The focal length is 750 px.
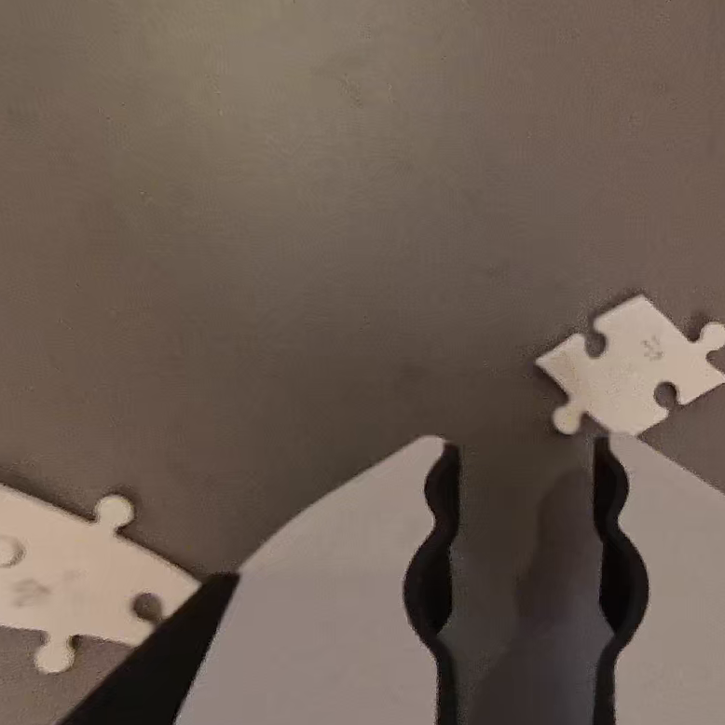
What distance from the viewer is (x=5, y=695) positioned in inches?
5.89

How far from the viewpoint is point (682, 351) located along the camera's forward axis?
156mm

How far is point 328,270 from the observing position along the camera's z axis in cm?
15.5

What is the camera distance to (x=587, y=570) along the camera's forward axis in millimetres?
156

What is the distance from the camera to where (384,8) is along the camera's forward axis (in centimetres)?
15.6

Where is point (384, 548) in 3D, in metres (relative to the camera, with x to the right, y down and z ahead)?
(0.003, 0.025, 0.097)

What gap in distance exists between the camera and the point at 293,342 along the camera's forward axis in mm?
154

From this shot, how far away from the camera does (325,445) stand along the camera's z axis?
0.154m

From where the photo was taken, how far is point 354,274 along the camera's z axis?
155 mm

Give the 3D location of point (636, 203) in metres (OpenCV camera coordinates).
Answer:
(0.058, -0.033, 0.158)

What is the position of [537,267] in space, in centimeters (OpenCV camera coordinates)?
(3.7, -1.8, 15.7)

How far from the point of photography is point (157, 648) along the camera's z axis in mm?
86
